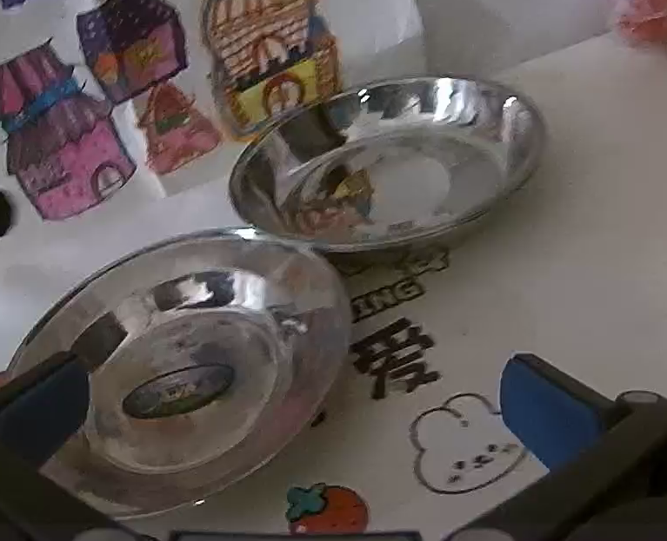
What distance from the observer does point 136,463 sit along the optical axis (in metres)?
0.240

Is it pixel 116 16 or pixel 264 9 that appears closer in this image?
pixel 116 16

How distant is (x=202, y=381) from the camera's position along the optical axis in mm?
269

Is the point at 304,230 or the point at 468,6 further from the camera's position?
the point at 468,6

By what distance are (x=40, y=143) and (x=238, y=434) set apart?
234 millimetres

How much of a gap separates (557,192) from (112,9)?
263 mm

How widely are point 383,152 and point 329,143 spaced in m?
0.032

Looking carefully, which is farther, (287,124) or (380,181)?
(287,124)

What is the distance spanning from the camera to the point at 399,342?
260mm

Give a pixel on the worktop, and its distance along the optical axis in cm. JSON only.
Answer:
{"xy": [635, 155], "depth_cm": 31.2}

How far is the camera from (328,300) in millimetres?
258

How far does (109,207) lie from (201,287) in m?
0.132

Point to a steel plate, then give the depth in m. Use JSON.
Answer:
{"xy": [192, 365], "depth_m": 0.277}

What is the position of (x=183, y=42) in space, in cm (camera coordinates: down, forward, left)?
(-13.5, 35.6, 8.9)

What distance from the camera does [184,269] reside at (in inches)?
12.03

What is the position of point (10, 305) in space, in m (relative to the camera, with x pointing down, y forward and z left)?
(0.024, 0.345, 0.189)

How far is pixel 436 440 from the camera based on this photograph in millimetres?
219

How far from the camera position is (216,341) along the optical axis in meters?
0.286

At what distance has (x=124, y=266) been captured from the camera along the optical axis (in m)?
0.306
